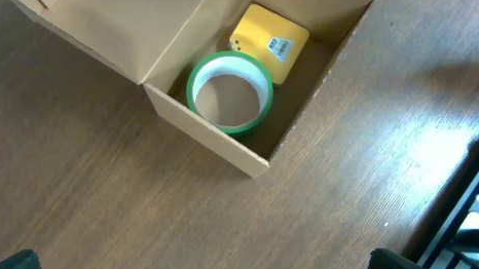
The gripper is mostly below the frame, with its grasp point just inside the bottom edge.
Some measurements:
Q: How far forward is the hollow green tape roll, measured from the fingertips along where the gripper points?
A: ~0.309 m
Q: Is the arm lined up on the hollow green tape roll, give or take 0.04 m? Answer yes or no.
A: yes
